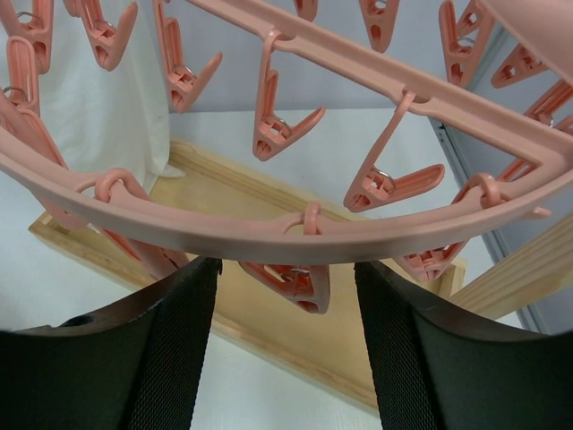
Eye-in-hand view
the surface at [382, 78] distance from the surface at [177, 379] (cm) = 12.4
the surface at [132, 384] distance from the surface at [13, 232] (cm) = 59.4
the surface at [194, 134] distance from the surface at [284, 322] (cm) = 38.7
depth at the surface at [132, 384] (cm) = 7.0
the surface at [177, 379] camera range (cm) = 9.7
the surface at [129, 77] or the surface at [194, 134] in front = surface at [129, 77]
